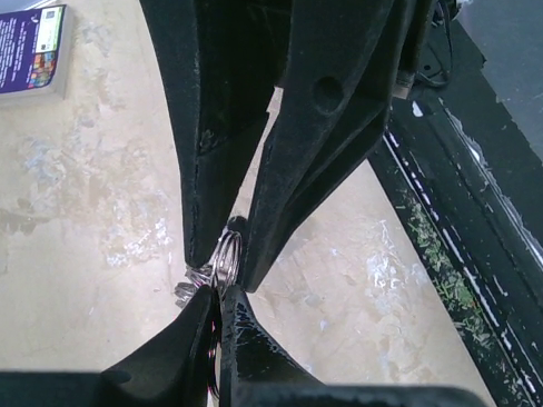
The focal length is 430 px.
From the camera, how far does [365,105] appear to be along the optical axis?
12.6cm

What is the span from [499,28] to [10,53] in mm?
568

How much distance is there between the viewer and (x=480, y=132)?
44.1cm

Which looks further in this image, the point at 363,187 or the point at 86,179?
the point at 86,179

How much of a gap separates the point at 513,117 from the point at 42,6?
613 millimetres

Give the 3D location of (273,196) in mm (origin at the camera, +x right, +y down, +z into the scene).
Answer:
(0, -2, 125)

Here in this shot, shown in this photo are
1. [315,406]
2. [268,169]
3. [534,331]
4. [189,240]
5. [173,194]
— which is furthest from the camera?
[173,194]

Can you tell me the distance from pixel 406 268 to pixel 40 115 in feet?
1.502

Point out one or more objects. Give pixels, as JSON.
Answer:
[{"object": "keyring", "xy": [227, 260]}]

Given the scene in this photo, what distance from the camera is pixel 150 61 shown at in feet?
1.721

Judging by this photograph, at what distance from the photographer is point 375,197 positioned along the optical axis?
1.441 feet

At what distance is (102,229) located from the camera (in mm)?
461

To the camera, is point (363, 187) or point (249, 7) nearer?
point (249, 7)

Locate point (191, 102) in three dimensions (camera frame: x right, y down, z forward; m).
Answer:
(-0.022, -0.028, 0.122)

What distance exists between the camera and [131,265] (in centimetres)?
44.4

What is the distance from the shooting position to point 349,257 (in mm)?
422

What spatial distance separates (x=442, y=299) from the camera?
16.29 inches

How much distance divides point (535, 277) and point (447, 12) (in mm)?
289
